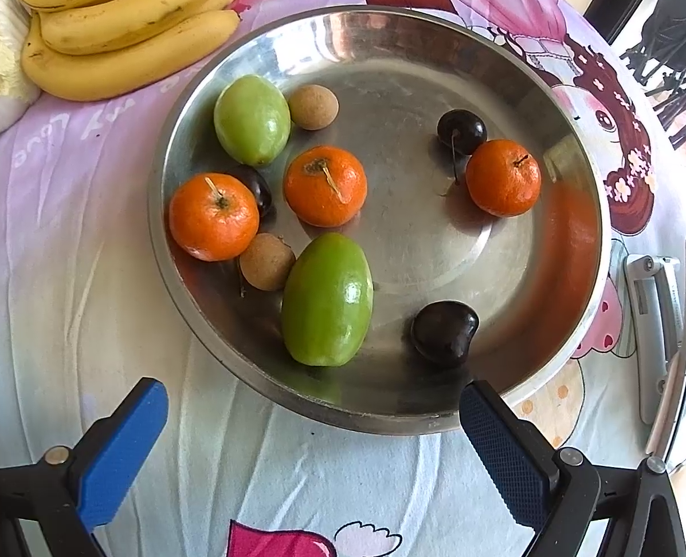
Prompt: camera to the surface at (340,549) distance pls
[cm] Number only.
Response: 12.7

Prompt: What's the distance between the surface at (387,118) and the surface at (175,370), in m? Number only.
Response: 0.175

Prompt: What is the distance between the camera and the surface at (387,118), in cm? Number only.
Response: 18.8

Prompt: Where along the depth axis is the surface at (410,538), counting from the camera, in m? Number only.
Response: 0.130

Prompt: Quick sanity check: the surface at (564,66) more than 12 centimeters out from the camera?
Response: Yes

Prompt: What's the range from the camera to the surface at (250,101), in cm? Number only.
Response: 14.7

